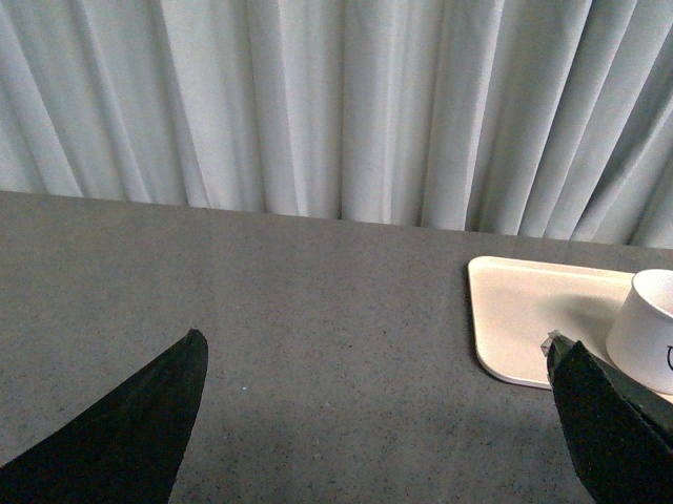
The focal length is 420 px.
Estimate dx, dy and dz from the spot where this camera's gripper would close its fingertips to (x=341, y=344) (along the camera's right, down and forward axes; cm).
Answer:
(-0.4, 7.1, 34.3)

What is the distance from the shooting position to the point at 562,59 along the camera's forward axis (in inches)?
19.73

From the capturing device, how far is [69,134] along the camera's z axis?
2.286 ft

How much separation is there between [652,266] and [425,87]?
1.372 feet

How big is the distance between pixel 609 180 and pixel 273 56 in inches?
19.88

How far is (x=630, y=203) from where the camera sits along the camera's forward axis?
63.3cm

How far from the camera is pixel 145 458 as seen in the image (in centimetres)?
7.5

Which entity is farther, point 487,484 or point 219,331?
point 219,331

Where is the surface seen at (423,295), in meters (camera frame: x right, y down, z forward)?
(0.109, 0.047, 0.528)

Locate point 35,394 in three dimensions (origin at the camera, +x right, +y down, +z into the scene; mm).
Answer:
(-274, 124, 378)

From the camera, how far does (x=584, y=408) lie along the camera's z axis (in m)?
0.085

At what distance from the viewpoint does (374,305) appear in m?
0.508

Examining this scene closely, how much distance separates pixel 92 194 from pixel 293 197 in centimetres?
39.3

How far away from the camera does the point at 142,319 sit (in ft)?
1.551

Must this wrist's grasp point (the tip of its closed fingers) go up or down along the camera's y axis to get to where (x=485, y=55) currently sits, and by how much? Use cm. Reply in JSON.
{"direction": "up", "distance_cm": 27.7}

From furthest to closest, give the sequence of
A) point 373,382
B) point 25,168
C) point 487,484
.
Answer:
1. point 25,168
2. point 373,382
3. point 487,484

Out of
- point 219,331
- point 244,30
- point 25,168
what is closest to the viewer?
point 219,331

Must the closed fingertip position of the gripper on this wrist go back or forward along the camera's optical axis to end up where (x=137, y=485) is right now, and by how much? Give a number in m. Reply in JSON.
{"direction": "back", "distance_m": 0.029}

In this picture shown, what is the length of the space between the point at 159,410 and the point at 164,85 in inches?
25.57

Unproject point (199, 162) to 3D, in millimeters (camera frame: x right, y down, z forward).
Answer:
(-217, -152, 663)

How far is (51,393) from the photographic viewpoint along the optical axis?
38.0cm

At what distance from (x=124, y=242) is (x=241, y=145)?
0.235 metres

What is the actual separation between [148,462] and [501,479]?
1.039 feet

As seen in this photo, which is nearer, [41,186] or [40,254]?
[40,254]

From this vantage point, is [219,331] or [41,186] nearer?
[219,331]

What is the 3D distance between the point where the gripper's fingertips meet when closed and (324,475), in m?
0.259

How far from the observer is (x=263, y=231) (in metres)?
0.675
